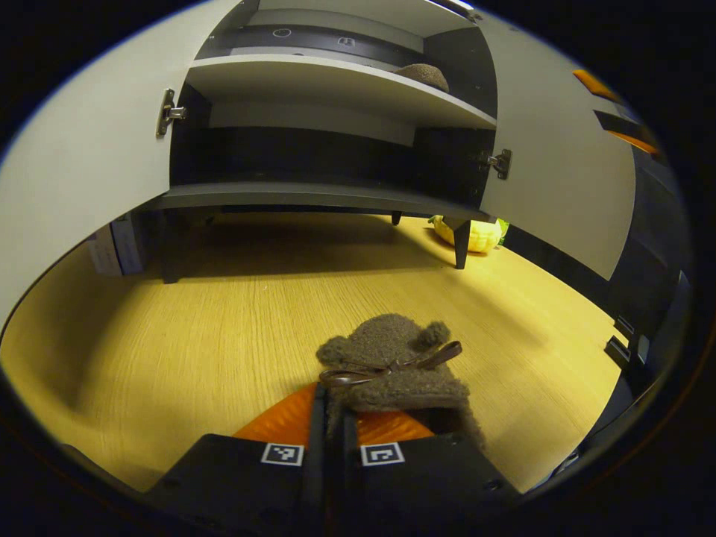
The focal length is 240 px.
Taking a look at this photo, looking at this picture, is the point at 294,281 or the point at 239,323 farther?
the point at 294,281

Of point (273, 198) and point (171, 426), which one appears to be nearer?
point (171, 426)

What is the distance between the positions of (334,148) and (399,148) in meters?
0.16

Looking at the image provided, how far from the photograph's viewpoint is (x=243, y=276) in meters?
0.30

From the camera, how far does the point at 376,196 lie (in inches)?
11.66

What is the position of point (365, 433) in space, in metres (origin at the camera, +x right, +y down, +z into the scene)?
(0.005, 0.078, 0.077)

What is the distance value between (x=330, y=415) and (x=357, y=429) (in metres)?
0.02

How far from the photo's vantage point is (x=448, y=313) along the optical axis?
30.1cm

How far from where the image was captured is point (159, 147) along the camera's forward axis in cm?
14.3

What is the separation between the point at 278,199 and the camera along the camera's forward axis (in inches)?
9.73

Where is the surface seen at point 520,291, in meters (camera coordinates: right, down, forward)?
(0.328, 0.050, 0.398)

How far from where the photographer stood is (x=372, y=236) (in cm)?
50.7

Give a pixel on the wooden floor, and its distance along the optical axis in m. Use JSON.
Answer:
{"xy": [215, 328], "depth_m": 0.205}

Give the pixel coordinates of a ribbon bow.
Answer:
(392, 365)

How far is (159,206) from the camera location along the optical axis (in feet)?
0.62

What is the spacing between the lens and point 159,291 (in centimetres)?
23.0

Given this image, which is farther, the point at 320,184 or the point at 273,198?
the point at 320,184

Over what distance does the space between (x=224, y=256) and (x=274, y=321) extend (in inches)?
6.97

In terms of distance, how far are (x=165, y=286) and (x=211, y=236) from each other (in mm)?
181
